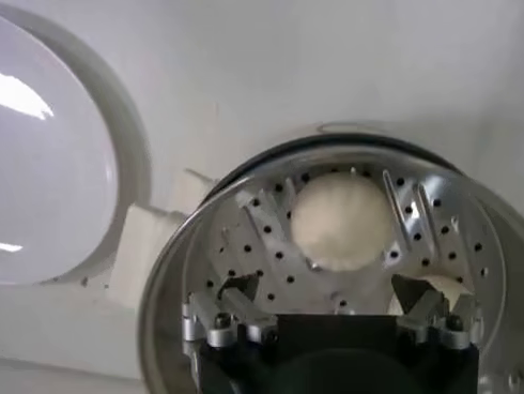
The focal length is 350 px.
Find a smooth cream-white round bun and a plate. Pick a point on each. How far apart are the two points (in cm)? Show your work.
Smooth cream-white round bun: at (342, 220), depth ≈ 24.1 cm
Plate: at (41, 171), depth ≈ 41.6 cm
Offset in the image plane ≈ 34.8 cm
Depth offset = 41.6 − 24.1 = 17.5 cm
Distance = √(offset in the image plane² + depth offset²) = √(34.8² + 17.5²) = 39.0 cm
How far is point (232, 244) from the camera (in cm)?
29.7
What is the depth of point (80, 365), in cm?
51.6
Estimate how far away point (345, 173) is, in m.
0.263
